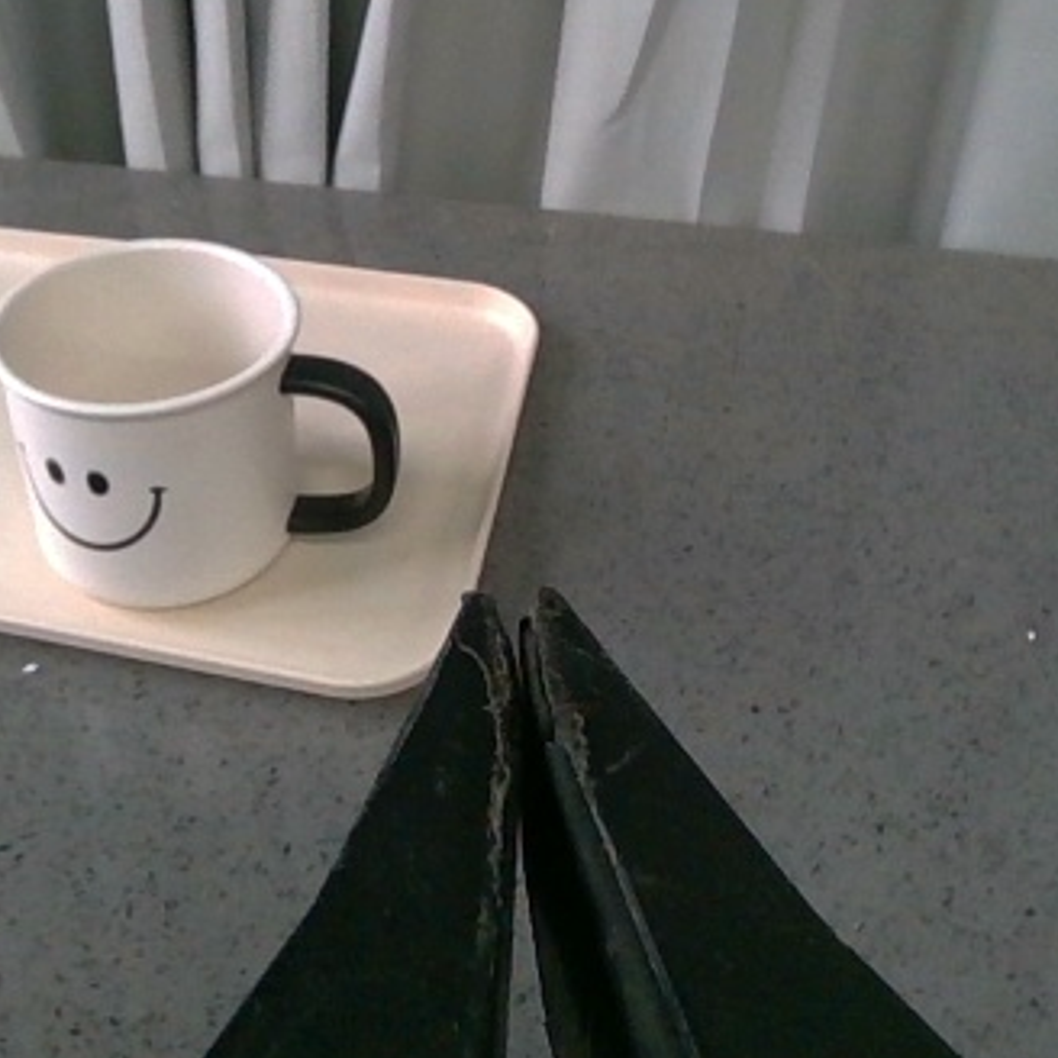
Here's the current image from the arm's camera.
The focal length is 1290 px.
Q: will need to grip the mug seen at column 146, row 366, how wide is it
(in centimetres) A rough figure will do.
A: 10 centimetres wide.
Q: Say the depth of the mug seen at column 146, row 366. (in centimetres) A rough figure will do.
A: The mug seen at column 146, row 366 sits about 43 centimetres away.
